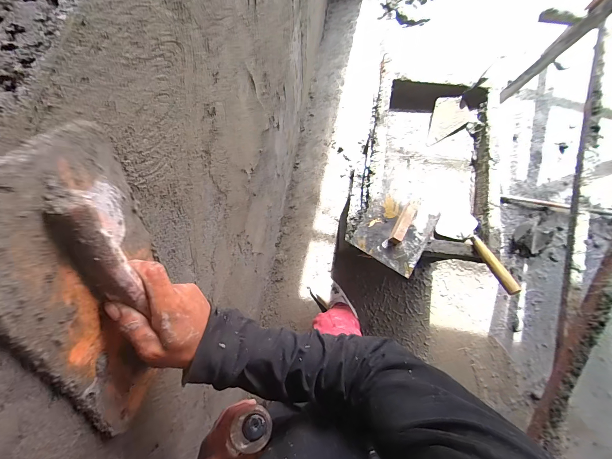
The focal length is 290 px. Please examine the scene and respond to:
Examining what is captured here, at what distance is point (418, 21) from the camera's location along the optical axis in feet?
5.81

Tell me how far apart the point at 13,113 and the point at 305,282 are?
1.36m

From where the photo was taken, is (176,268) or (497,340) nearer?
(176,268)

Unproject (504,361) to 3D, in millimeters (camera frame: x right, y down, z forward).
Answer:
(973, 645, 1413)

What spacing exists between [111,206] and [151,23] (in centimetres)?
19.1

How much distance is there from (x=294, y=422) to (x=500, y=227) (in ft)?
5.23

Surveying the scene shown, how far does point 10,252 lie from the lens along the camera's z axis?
0.627 feet

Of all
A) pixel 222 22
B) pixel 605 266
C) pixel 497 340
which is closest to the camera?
pixel 222 22

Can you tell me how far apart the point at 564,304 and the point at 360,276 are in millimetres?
817

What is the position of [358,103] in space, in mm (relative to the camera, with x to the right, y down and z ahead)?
(309, -741, 1704)

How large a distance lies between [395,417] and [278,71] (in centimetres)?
89.9

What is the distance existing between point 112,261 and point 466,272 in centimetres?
162.1

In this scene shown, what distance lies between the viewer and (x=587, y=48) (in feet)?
4.83

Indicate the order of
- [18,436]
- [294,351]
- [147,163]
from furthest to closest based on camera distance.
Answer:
[294,351] → [147,163] → [18,436]

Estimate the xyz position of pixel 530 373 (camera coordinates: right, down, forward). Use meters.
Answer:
(1.083, 0.695, 1.395)

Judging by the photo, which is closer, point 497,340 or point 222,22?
point 222,22

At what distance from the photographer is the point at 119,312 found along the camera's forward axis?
0.28 meters

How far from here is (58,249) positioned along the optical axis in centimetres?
22.4

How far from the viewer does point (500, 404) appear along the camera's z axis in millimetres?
1386

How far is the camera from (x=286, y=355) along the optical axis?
14.23 inches

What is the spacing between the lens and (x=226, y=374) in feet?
1.06

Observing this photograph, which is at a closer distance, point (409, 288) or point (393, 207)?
point (393, 207)

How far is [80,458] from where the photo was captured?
12.09 inches
